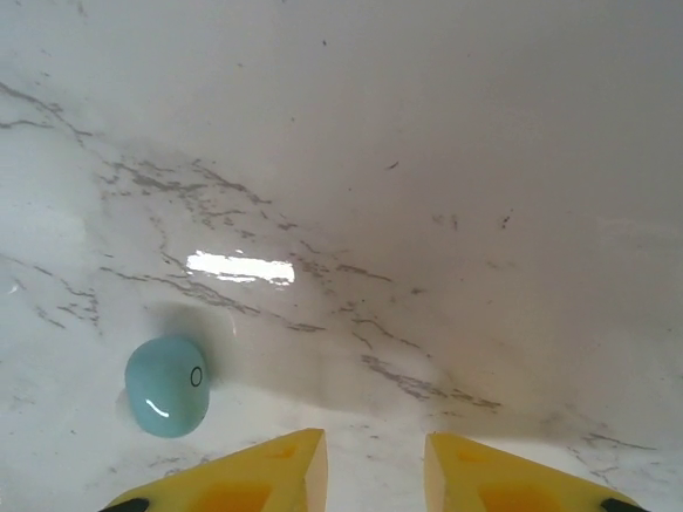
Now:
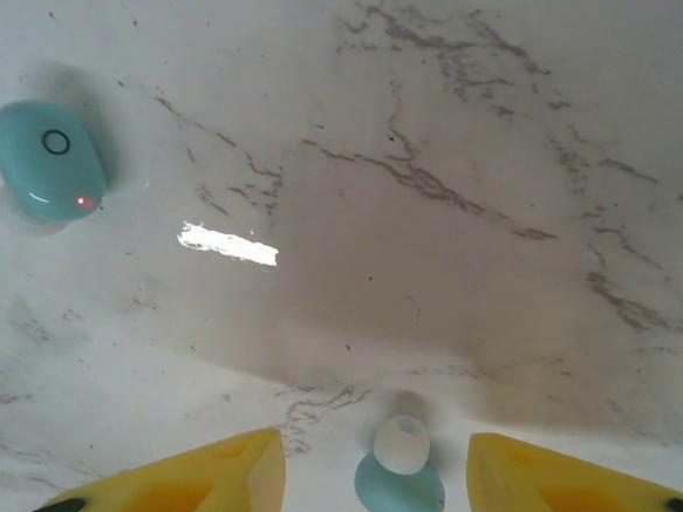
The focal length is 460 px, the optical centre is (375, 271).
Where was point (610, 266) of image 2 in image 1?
[378, 349]
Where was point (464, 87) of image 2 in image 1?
[208, 218]
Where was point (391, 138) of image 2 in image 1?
[167, 261]
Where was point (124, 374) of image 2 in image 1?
[26, 455]
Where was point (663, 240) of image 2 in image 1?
[413, 326]
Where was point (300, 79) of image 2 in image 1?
[82, 221]
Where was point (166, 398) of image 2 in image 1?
[66, 473]
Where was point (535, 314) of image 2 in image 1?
[332, 391]
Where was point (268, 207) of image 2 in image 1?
[93, 320]
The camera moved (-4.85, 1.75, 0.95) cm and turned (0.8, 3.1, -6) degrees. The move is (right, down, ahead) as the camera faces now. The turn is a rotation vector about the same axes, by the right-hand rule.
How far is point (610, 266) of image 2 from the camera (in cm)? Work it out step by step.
Same point in image 1: (378, 349)
Lens distortion: small
With the camera's turn undone = (378, 349) rotated by (-0.8, -3.1, 6) degrees = (345, 354)
Parallax in x = 345 - 610 = -265 px
Pixels from centre = 345 - 375 = -30 px
Depth = (focal length × move right - pixels from centre × move ahead) / parallax = (460 × (-4.85) - (-30) × 0.95) / (-265) = (-2231 - (-28.5)) / (-265) = -2202.5 / (-265) = 8.3 cm
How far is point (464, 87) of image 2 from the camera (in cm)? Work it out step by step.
Same point in image 1: (208, 218)
Lens distortion: small
With the camera's turn undone = (208, 218) rotated by (-0.8, -3.1, 6) degrees = (186, 205)
Parallax in x = 186 - 464 = -278 px
Pixels from centre = 186 - 375 = -189 px
Depth = (focal length × move right - pixels from centre × move ahead) / parallax = (460 × (-4.85) - (-189) × 0.95) / (-278) = (-2231 - (-179.55)) / (-278) = -2051.45 / (-278) = 7.4 cm
